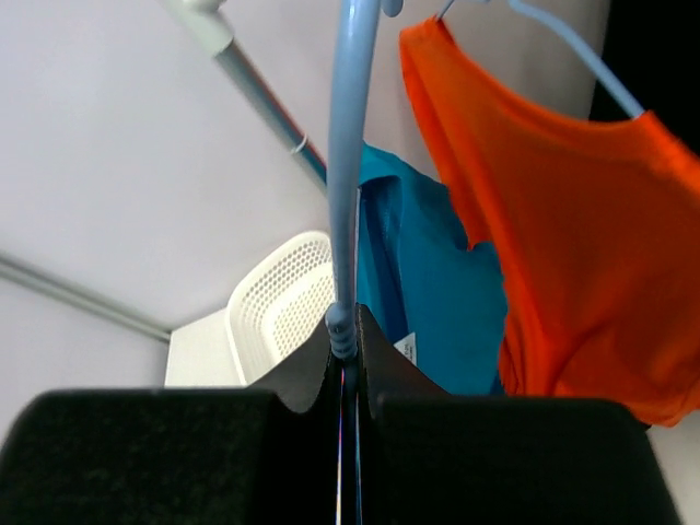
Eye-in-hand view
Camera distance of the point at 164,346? ~95.1 centimeters
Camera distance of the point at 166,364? ~91.8 centimeters
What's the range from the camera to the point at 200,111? ~54.4 centimeters
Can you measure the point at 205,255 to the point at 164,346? ~31.3 centimeters
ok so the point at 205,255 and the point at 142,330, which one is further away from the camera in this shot The point at 142,330
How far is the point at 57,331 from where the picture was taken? ~74.9 centimeters
